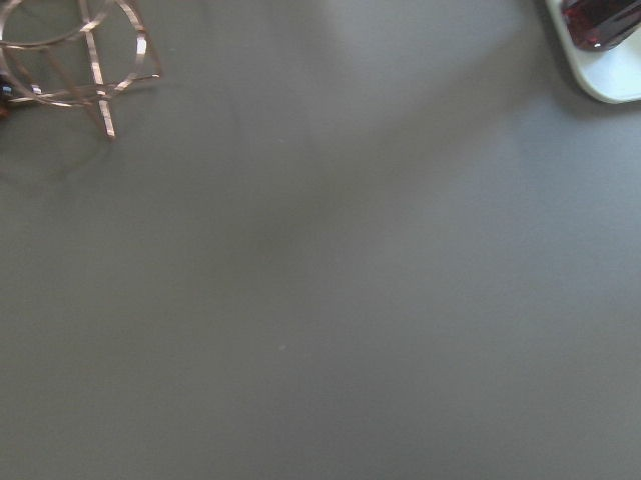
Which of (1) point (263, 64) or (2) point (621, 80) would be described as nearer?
(1) point (263, 64)

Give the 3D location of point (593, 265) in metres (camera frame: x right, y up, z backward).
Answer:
(0.227, -0.019, -0.388)

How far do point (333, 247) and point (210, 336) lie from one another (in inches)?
4.35

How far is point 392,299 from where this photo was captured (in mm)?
355

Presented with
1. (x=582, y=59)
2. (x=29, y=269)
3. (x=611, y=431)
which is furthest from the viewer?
(x=582, y=59)

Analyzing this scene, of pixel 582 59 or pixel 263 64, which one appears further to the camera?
pixel 582 59

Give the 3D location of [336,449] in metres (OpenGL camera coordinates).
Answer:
(0.011, -0.146, -0.329)

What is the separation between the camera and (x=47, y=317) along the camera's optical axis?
31.6 centimetres

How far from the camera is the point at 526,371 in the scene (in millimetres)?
361

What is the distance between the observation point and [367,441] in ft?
1.093

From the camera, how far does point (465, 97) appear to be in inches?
15.74

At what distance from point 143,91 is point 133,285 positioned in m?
0.149

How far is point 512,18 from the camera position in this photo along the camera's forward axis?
0.424 m

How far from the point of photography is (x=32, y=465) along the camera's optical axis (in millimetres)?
298

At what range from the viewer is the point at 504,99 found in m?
0.406

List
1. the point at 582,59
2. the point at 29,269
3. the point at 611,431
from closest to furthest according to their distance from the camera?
1. the point at 29,269
2. the point at 611,431
3. the point at 582,59

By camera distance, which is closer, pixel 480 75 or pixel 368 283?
pixel 368 283

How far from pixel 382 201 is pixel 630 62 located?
286mm

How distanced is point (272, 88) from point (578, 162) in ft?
0.887

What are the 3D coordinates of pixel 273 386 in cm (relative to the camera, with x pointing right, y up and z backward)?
(-3.3, -10.2, -33.0)

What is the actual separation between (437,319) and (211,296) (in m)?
0.171

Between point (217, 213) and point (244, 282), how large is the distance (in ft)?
0.182

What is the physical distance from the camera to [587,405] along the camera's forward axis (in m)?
0.364
